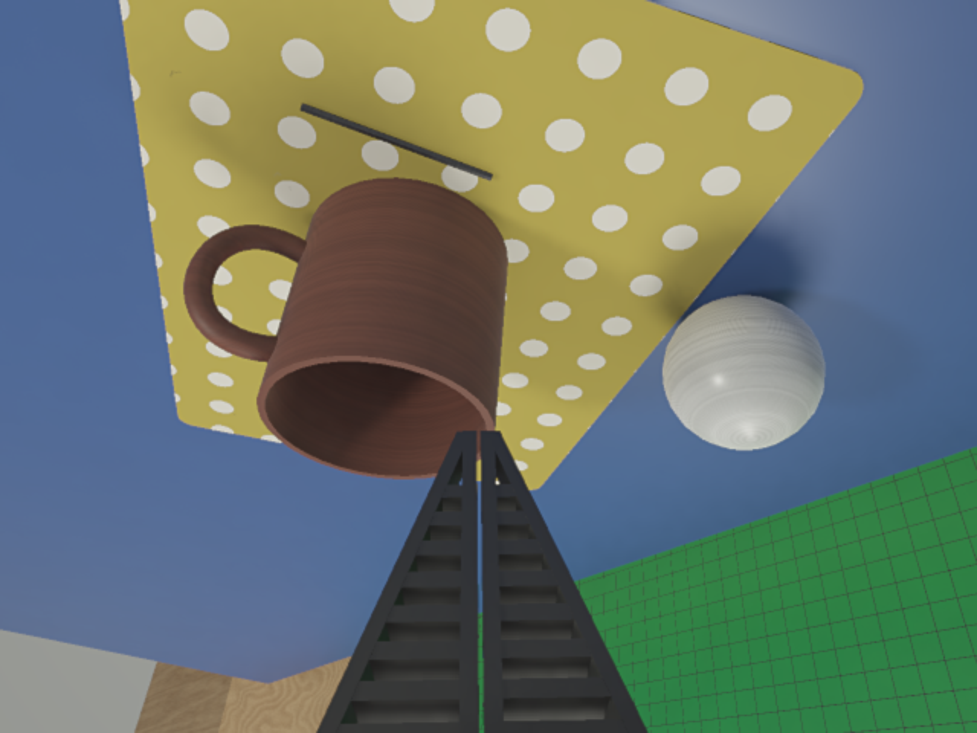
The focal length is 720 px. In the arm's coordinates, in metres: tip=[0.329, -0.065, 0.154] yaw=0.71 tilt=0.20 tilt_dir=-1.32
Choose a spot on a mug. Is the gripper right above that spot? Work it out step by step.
Mug: at (374, 304)
Where the gripper would land: (516, 22)
Error right in the picture ≈ -0.043 m
Error up in the picture ≈ -0.065 m
Picture right, in the arm's axes = (cos(yaw), sin(yaw)) = (cos(0.71), sin(0.71)) = (0.758, 0.652)
Picture up, in the arm's axes = (-sin(yaw), cos(yaw)) = (-0.652, 0.758)
Move = error right × picture right + error up × picture up = -0.043 × (0.758, 0.652) + (-0.065) × (-0.652, 0.758) = (0.010, -0.077) m
Goal = tip + move = (0.329, -0.065) + (0.010, -0.077) = (0.339, -0.142) m
Distance to move = √(0.010² + (-0.077)²) = 0.078 m
Lined up (within 0.02 m)? 0.078 ≥ 0.02, so no
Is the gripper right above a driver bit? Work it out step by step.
Driver bit: at (394, 141)
Where the gripper would land: (516, 22)
Error right in the picture ≈ -0.043 m
Error up in the picture ≈ -0.045 m
Picture right, in the arm's axes = (cos(yaw), sin(yaw)) = (cos(0.71), sin(0.71)) = (0.758, 0.652)
Picture up, in the arm's axes = (-sin(yaw), cos(yaw)) = (-0.652, 0.758)
Move = error right × picture right + error up × picture up = -0.043 × (0.758, 0.652) + (-0.045) × (-0.652, 0.758) = (-0.003, -0.062) m
Goal = tip + move = (0.329, -0.065) + (-0.003, -0.062) = (0.326, -0.127) m
Distance to move = √((-0.003)² + (-0.062)²) = 0.062 m
Lined up (within 0.02 m)? 0.062 ≥ 0.02, so no
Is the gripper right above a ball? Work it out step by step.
Ball: at (744, 373)
Where the gripper would land: (516, 22)
Error right in the picture ≈ 0.096 m
Error up in the picture ≈ -0.109 m
Picture right, in the arm's axes = (cos(yaw), sin(yaw)) = (cos(0.71), sin(0.71)) = (0.758, 0.652)
Picture up, in the arm's axes = (-sin(yaw), cos(yaw)) = (-0.652, 0.758)
Move = error right × picture right + error up × picture up = 0.096 × (0.758, 0.652) + (-0.109) × (-0.652, 0.758) = (0.144, -0.020) m
Goal = tip + move = (0.329, -0.065) + (0.144, -0.020) = (0.473, -0.085) m
Distance to move = √(0.144² + (-0.020)²) = 0.145 m
Lined up (within 0.02 m)? 0.145 ≥ 0.02, so no
